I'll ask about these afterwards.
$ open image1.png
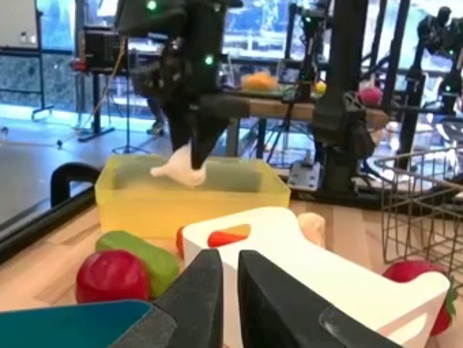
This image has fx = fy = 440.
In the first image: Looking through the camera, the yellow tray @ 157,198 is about fifty-six centimetres away.
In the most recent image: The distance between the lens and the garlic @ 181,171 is fifty-nine centimetres.
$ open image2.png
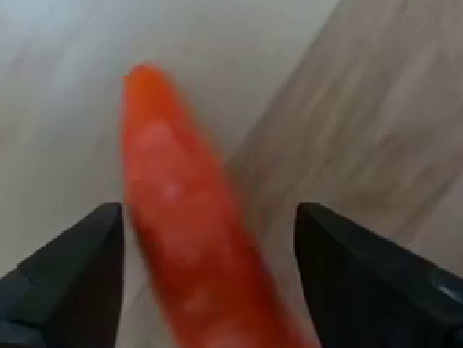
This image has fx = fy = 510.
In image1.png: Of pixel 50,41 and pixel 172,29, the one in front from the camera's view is pixel 172,29.
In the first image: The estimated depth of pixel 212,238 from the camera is forty-three centimetres.
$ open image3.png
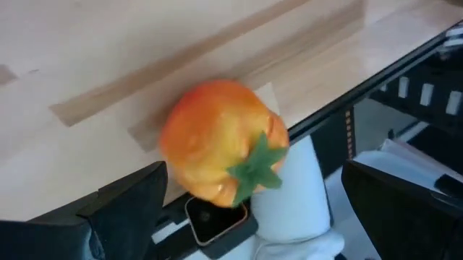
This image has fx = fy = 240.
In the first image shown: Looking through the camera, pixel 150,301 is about forty-two centimetres away.
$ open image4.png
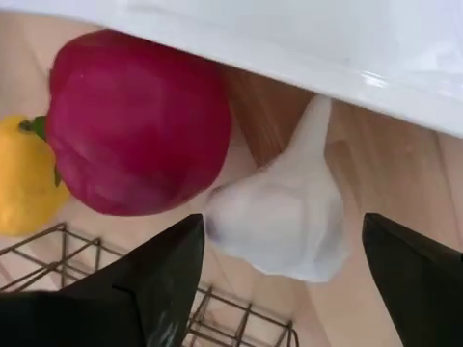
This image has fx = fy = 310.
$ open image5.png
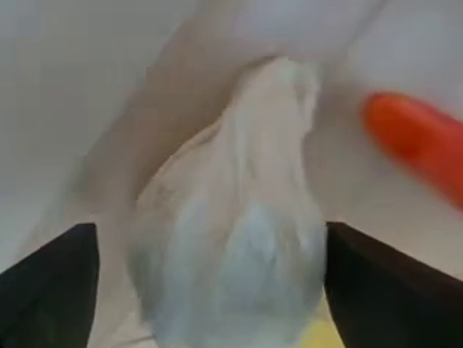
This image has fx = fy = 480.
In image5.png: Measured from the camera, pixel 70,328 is eight centimetres away.
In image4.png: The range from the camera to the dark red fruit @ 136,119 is nine centimetres.
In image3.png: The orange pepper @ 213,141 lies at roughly twelve centimetres from the camera.
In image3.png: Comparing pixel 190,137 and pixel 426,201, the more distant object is pixel 190,137.
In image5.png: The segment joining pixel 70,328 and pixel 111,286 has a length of five centimetres.
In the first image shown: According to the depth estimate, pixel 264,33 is three hundred eighty-nine centimetres from the camera.
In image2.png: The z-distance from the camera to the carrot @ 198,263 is ten centimetres.
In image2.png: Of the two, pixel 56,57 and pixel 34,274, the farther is pixel 56,57.
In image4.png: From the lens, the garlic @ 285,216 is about ten centimetres away.
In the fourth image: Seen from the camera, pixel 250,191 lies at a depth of eleven centimetres.
